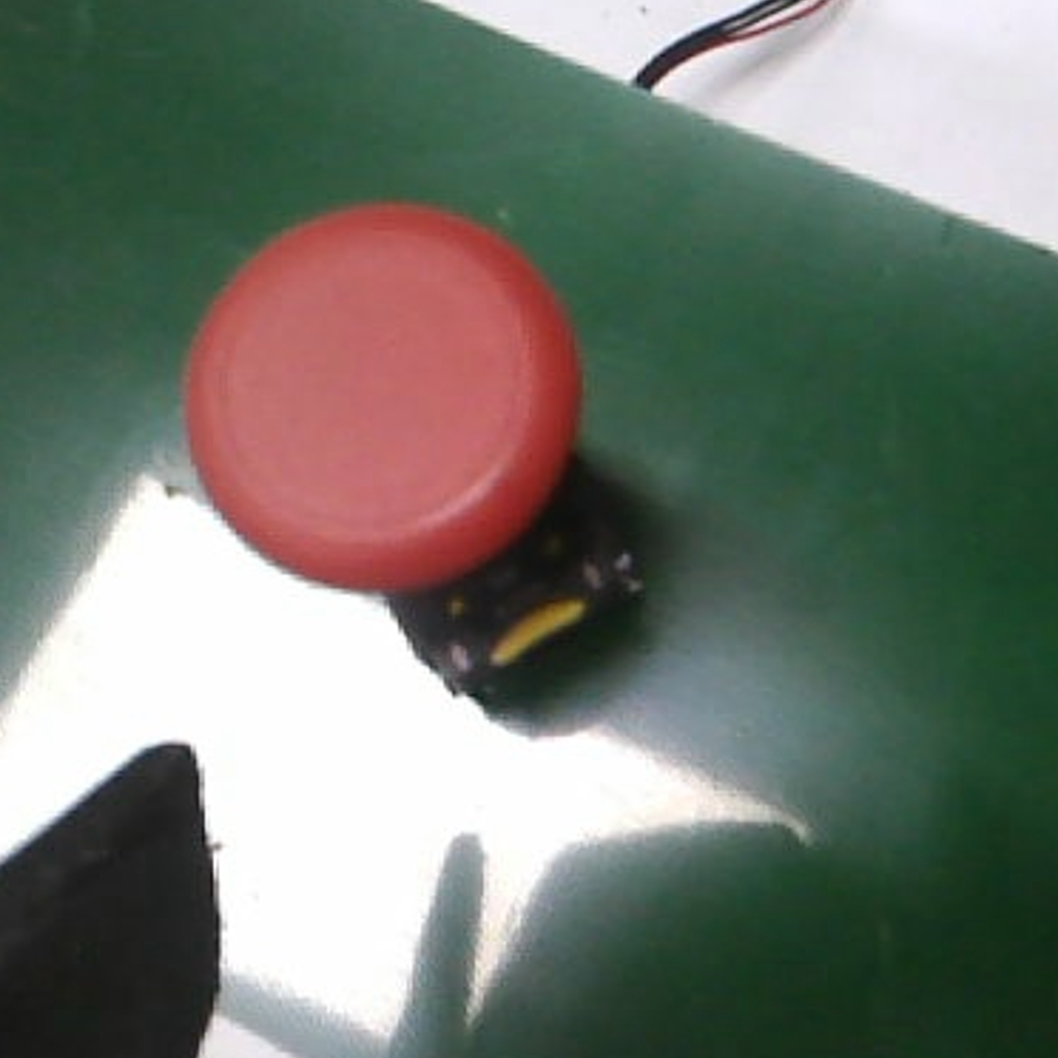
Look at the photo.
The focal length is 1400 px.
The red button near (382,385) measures 3.7 centimeters across.
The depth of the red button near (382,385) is 13.2 centimeters.
